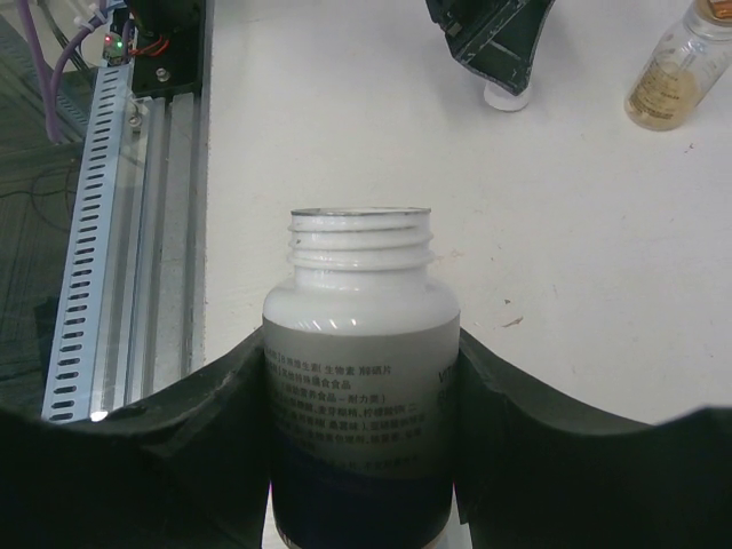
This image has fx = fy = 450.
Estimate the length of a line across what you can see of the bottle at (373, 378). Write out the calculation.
Real size ≈ 4.5 cm
Opposite edges: (267, 378), (453, 378)
Apparent size = 453 - 267 = 186 px
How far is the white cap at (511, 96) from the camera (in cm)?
39.1
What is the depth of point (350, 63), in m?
0.43
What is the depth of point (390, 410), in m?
0.10
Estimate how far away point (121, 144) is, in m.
0.42
